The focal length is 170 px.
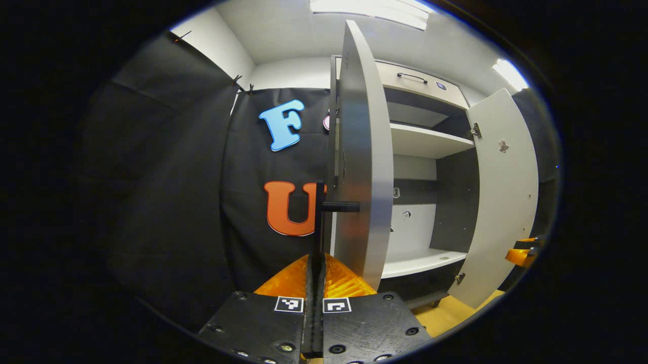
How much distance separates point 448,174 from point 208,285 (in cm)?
108.7

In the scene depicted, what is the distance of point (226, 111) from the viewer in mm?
624

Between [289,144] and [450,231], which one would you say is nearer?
[450,231]

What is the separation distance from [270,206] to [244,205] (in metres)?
0.116

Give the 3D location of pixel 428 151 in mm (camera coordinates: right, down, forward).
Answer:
(341, -123, 434)

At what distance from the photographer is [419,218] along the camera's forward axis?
0.532 m

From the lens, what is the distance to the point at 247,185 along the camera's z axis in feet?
2.119

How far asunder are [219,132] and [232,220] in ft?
1.503

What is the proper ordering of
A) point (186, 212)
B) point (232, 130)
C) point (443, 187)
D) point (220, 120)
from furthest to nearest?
point (232, 130) → point (220, 120) → point (443, 187) → point (186, 212)

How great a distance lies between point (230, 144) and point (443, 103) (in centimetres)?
86.4

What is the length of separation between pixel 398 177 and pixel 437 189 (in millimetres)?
187

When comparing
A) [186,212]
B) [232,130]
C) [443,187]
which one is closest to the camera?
[186,212]

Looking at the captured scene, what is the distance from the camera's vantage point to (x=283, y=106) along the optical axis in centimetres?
71.5

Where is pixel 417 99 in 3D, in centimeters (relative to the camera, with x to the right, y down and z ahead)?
(26.5, -27.3, 33.7)

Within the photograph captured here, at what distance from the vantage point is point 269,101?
0.726m

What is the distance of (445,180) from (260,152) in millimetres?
781

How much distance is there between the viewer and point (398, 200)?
0.540 m

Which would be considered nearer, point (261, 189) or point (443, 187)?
point (443, 187)

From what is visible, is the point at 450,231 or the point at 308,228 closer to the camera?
the point at 450,231

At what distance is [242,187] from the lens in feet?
2.104

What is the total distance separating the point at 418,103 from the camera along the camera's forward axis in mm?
359

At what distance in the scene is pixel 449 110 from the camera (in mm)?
346

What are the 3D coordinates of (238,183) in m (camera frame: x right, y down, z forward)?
(-0.368, -0.008, 0.641)
